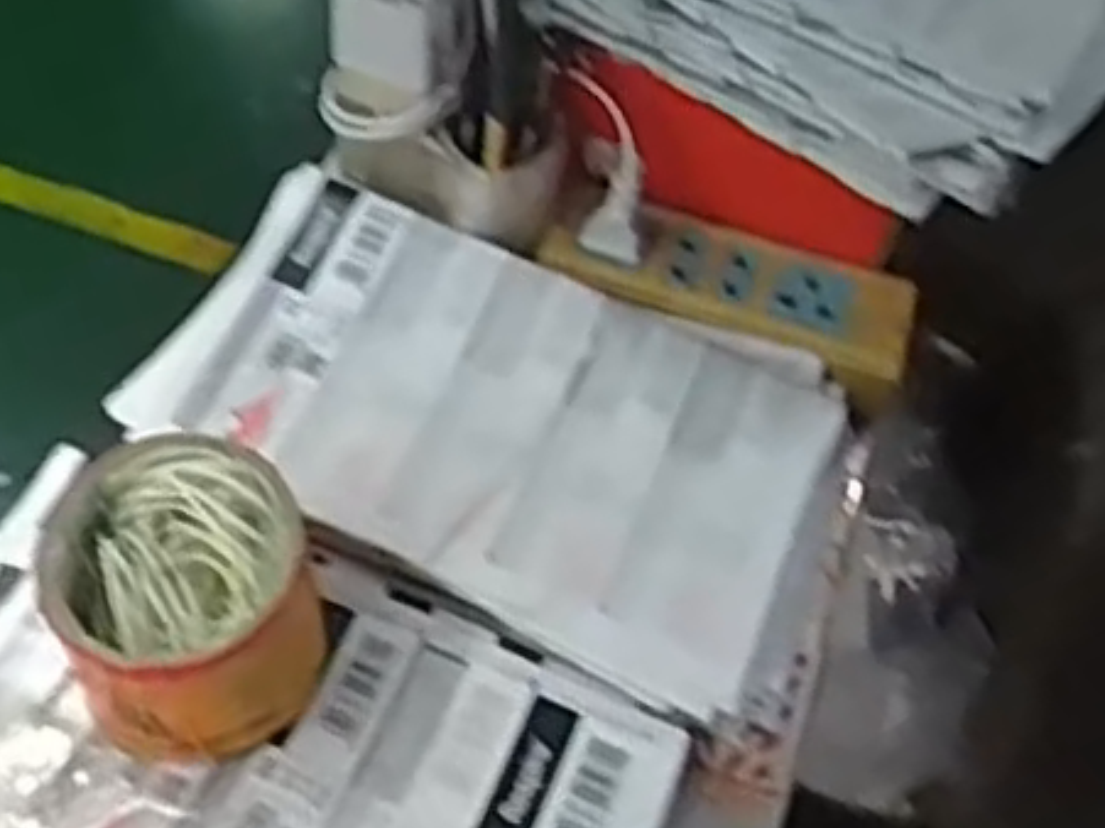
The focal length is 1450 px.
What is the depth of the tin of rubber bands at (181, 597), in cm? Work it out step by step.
Edge pixels: (181, 432), (181, 763)
True size ≈ 10.8 cm
Size in pixels = 763 - 432 = 331 px
Depth = focal length · true size / size in pixels = 1450 · 10.8 / 331 = 47.3 cm
